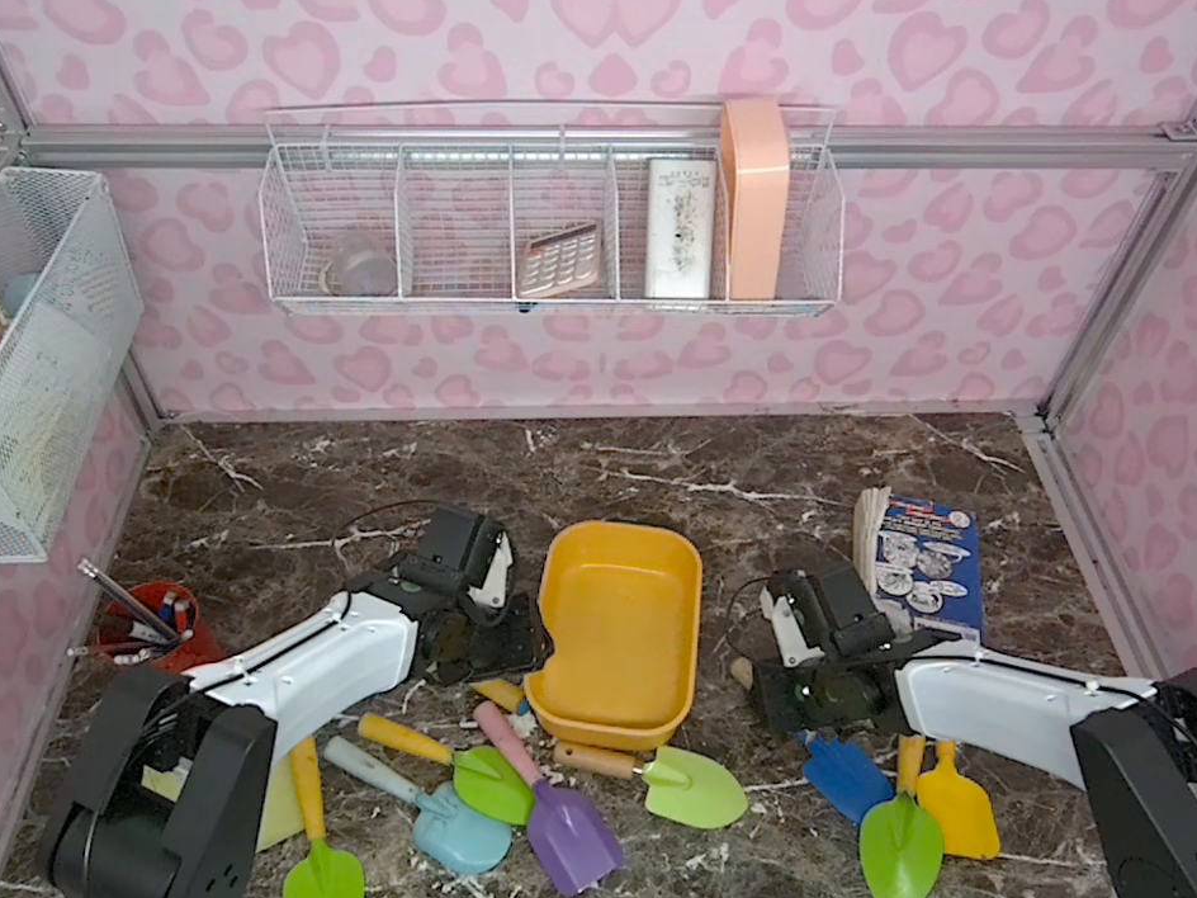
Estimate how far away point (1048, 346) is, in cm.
120.6
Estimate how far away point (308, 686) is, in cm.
55.6
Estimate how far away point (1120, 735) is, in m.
0.49
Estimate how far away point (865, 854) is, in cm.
86.4
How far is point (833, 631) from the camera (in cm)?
76.5
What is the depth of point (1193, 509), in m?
1.04
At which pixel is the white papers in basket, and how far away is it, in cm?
(43, 373), 87.4 cm
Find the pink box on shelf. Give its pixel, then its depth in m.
(753, 142), 0.833 m
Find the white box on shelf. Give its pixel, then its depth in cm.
(681, 193), 93.5 cm
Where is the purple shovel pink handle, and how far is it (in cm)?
(576, 845), 86.8 cm
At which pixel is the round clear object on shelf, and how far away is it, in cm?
(354, 272), 94.8 cm
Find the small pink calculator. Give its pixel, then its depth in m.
(568, 259), 0.963 m
